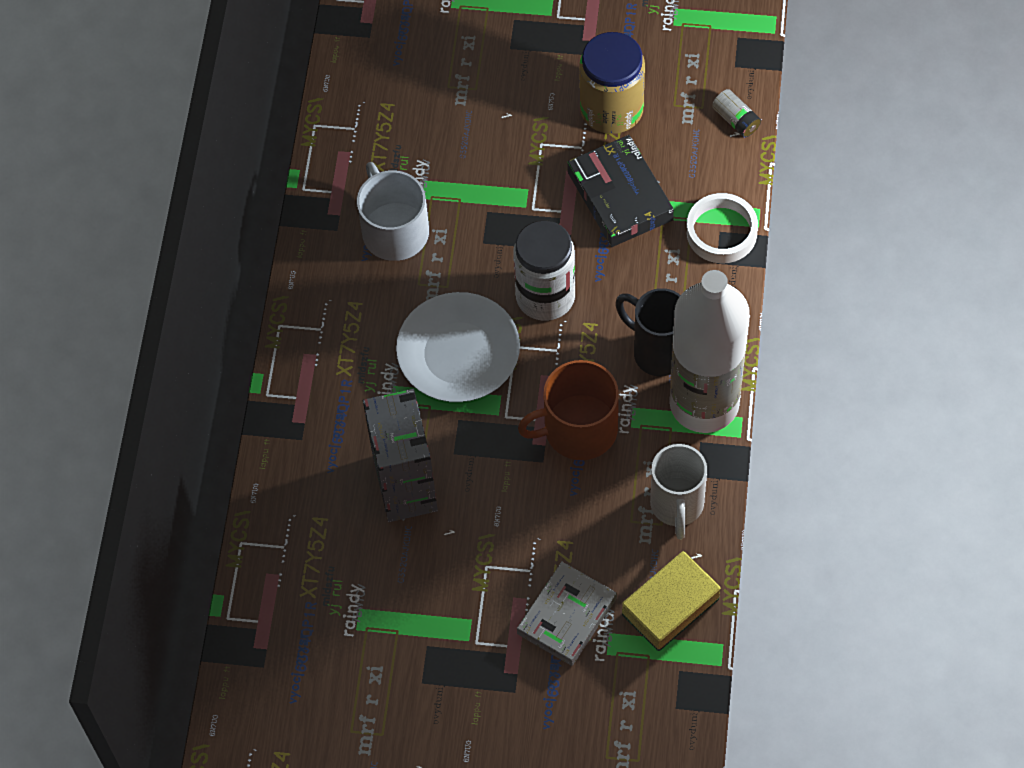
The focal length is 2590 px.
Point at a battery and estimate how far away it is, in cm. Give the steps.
Pixel: (736, 113)
Edge pixels: (718, 95), (755, 130)
Span in the image = sqrt((755 - 718)**2 + (130 - 95)**2) = 51 px
Physical span ~ 6.8 cm
Depth = focal length * physical span / span in the image = 2590 * 6.8 / 51 = 345.3 cm
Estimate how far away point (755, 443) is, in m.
4.007
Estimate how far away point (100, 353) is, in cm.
411.1
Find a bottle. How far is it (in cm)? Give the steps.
Pixel: (708, 354)
Edge pixels: (672, 349), (744, 353)
Span in the image = sqrt((744 - 672)**2 + (353 - 349)**2) = 72 px
Physical span ~ 8.6 cm
Depth = focal length * physical span / span in the image = 2590 * 8.6 / 72 = 309.4 cm
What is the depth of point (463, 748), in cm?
305.8
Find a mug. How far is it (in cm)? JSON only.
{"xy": [651, 328], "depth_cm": 328.7}
